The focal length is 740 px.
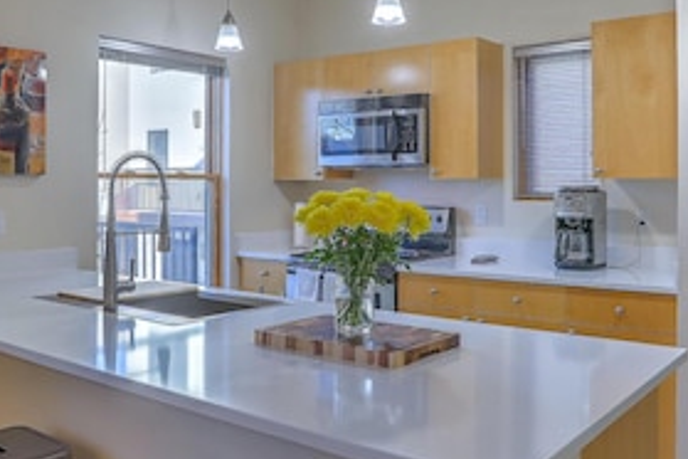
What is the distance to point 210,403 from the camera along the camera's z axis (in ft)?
4.92

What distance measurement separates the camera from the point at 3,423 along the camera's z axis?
8.42 feet

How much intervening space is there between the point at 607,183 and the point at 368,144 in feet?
4.48

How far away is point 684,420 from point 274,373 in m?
2.09

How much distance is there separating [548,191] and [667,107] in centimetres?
90

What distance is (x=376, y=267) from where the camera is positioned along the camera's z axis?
6.21 feet

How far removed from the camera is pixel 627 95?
3.46m

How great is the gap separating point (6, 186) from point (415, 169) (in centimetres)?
229

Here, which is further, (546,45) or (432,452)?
(546,45)

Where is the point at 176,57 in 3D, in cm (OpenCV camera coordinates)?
(-99, -102, 433)

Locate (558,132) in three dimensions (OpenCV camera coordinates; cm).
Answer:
(119, -55, 407)

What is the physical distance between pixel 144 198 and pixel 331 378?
9.47 ft

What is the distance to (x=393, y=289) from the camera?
3893 millimetres

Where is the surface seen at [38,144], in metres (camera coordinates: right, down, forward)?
(-1.48, -0.42, 3.59)

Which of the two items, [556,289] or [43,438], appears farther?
[556,289]

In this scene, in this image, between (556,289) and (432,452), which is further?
(556,289)

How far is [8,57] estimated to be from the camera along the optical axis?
343 cm

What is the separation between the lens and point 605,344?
2036mm

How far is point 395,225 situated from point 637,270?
2235 millimetres

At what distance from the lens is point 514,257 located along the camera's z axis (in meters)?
4.18

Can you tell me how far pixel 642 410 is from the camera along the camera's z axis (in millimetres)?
1866

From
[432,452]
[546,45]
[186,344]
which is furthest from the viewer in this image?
[546,45]

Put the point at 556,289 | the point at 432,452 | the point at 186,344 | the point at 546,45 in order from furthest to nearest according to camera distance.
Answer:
the point at 546,45 > the point at 556,289 > the point at 186,344 > the point at 432,452
